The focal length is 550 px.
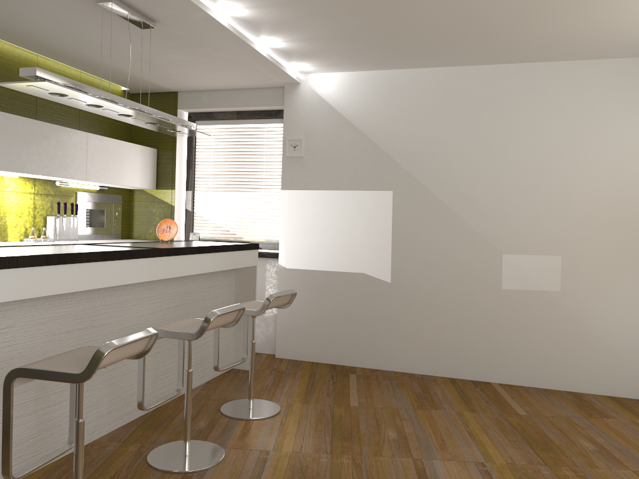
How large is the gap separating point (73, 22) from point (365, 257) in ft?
9.88

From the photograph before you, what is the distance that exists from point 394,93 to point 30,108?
3164 millimetres

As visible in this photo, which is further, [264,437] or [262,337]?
[262,337]

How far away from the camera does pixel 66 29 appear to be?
4.00m

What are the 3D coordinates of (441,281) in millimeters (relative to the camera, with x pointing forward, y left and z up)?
(4930, -1087, -375)

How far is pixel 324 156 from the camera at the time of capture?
5.24m

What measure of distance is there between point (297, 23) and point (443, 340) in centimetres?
292

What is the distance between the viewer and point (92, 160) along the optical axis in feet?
16.3

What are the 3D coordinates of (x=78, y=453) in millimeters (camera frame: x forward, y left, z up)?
(2247, 979, -868)

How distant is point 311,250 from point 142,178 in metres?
1.93

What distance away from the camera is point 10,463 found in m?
2.11

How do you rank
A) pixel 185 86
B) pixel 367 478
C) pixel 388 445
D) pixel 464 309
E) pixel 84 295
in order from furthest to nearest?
pixel 185 86 > pixel 464 309 > pixel 388 445 > pixel 84 295 > pixel 367 478

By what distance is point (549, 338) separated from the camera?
4.67m

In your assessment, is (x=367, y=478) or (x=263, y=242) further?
(x=263, y=242)

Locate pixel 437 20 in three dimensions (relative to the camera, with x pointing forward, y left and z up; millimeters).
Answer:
(3805, -809, 1508)

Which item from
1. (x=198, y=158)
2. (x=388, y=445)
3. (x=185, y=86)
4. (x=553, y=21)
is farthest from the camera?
(x=198, y=158)

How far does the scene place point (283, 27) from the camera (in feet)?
13.3

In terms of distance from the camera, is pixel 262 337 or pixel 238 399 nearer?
pixel 238 399

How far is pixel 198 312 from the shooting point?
435cm

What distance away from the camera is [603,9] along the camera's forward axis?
352 cm

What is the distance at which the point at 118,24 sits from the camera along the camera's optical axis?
3.85m

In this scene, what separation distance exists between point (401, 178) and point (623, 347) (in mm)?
2302

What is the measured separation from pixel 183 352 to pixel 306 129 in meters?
2.73
